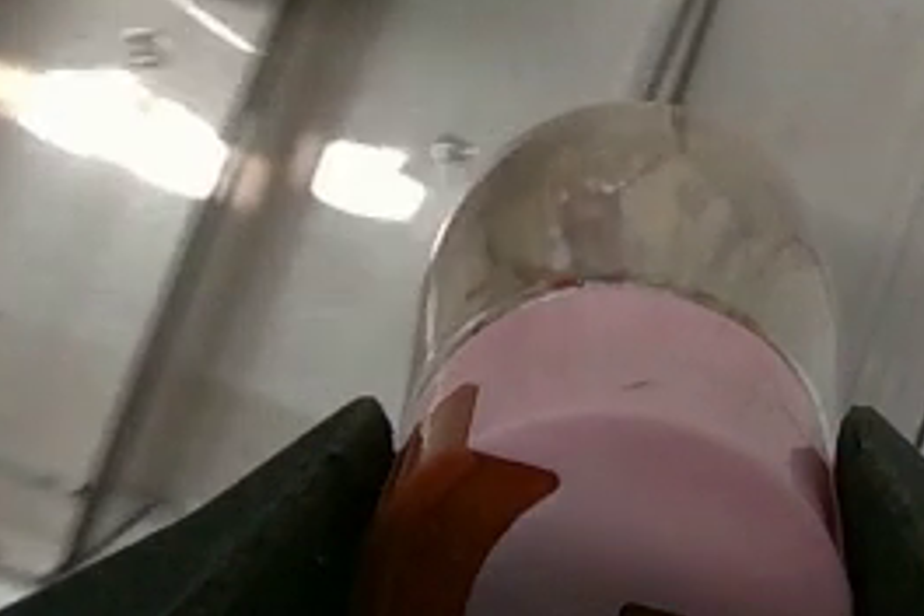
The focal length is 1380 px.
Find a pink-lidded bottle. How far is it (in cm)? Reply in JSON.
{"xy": [607, 596], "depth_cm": 11.6}
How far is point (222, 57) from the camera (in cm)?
34.1
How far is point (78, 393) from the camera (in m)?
0.339
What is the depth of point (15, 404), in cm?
33.8
